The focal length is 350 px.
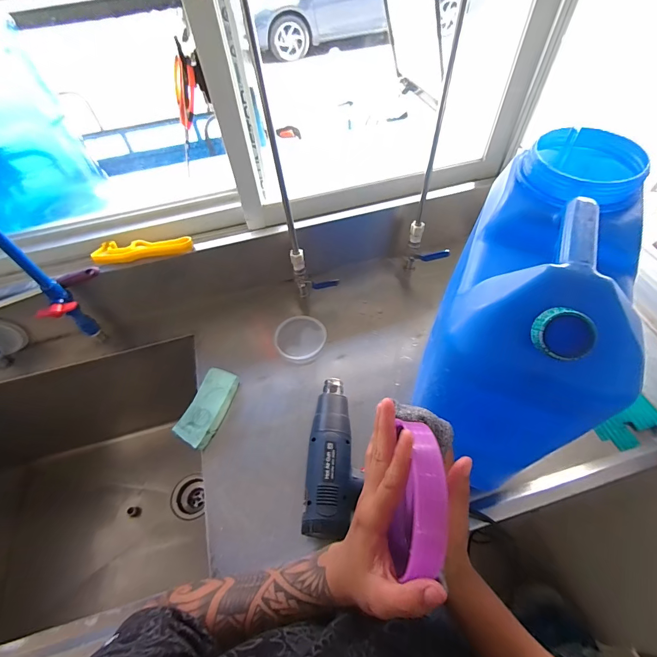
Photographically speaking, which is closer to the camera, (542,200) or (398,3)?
(542,200)

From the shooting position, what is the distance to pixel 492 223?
0.409m

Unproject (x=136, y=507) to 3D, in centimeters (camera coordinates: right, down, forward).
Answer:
(-49.2, 45.8, 90.9)

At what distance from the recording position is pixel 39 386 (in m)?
0.954

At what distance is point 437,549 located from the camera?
0.245 m

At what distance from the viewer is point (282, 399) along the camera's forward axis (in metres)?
0.680

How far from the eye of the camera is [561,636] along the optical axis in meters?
0.831

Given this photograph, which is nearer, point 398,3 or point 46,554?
point 46,554

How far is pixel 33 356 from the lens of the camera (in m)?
0.765

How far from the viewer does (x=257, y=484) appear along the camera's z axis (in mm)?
600

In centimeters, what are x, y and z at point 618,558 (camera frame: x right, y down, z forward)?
(57.1, 45.3, 69.6)

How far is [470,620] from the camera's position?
30.0 cm

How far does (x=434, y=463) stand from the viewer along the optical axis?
265mm

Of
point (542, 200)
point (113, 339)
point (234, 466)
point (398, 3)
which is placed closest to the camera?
point (542, 200)

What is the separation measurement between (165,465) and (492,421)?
108.7 cm

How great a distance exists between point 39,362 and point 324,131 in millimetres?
2049

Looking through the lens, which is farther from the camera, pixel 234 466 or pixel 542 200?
pixel 234 466

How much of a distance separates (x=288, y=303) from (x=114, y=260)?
361 mm

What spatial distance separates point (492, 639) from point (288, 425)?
42.0 cm

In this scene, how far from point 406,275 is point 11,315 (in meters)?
0.839

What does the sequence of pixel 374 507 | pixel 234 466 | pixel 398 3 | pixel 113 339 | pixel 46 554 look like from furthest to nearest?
pixel 398 3 > pixel 46 554 > pixel 113 339 > pixel 234 466 > pixel 374 507

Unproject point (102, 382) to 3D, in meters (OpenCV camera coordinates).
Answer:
(-0.723, 0.174, 1.133)

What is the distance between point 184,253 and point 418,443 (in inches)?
23.91
